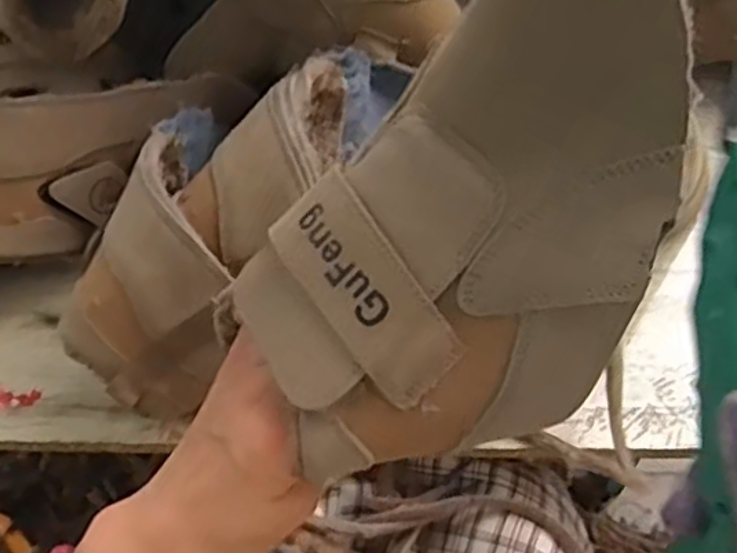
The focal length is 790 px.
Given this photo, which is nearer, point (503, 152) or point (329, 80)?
point (503, 152)

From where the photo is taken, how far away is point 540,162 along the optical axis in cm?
28.3

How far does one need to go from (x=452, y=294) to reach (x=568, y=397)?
0.061m

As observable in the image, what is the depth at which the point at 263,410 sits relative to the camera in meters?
0.312

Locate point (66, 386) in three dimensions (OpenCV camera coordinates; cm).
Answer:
(-21.7, 8.1, 57.7)

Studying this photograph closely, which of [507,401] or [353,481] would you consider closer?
[507,401]

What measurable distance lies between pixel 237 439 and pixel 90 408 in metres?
0.292

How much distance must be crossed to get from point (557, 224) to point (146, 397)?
1.051 feet

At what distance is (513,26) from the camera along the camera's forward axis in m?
0.274

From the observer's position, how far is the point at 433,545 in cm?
55.1

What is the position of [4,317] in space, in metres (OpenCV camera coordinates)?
(-0.274, 0.033, 0.614)

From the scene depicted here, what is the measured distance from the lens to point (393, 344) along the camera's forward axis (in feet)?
0.948

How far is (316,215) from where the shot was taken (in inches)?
12.52

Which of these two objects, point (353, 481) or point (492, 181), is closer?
point (492, 181)

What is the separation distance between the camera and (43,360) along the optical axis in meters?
0.592

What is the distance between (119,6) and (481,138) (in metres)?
0.348

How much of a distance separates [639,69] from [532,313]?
0.089 meters

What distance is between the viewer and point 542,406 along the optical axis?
304mm

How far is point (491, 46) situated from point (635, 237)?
0.274 ft

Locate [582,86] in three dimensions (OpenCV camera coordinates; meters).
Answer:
(0.071, -0.062, 0.269)

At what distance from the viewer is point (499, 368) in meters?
0.295
